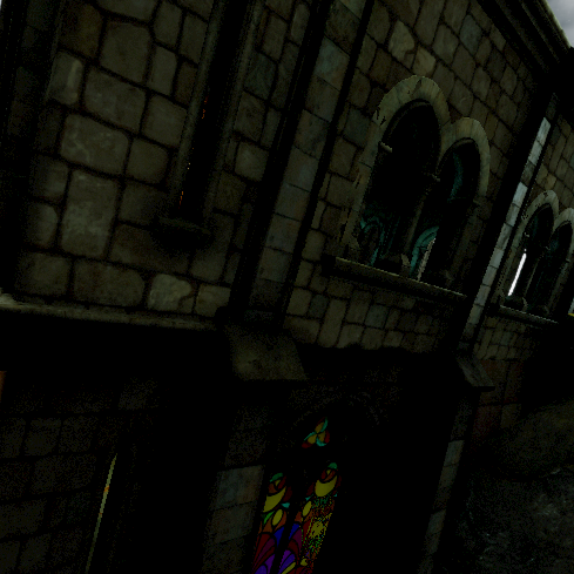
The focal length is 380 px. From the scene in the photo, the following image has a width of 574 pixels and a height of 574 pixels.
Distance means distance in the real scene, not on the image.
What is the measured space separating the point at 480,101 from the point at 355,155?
213 centimetres

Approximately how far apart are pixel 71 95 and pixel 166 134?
632 mm

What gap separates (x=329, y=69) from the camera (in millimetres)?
3309

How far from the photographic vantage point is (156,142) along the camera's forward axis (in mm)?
2698

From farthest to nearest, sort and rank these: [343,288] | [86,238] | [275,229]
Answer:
1. [343,288]
2. [275,229]
3. [86,238]

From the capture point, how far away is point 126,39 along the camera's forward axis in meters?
2.43

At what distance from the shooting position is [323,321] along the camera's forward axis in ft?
13.3

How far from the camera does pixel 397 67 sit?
3741 mm

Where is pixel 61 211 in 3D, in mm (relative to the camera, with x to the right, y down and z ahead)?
(-1519, -502, 2448)

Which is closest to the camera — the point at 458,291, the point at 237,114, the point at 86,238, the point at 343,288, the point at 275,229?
the point at 86,238

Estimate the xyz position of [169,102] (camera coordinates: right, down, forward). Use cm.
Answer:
(-85, -132, 269)

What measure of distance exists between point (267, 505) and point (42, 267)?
872cm

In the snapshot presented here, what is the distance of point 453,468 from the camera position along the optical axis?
5.73 metres

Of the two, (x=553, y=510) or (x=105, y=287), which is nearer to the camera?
(x=105, y=287)

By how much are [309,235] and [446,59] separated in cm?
245

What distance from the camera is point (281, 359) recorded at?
11.3ft

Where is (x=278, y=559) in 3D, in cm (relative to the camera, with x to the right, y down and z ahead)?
(-14, 398, 538)

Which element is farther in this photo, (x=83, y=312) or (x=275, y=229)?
(x=275, y=229)

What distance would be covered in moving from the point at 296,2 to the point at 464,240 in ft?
11.8

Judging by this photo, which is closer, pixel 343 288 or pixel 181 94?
pixel 181 94

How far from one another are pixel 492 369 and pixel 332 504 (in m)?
3.74

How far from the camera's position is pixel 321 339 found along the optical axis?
409 centimetres

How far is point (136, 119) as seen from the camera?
8.48 feet
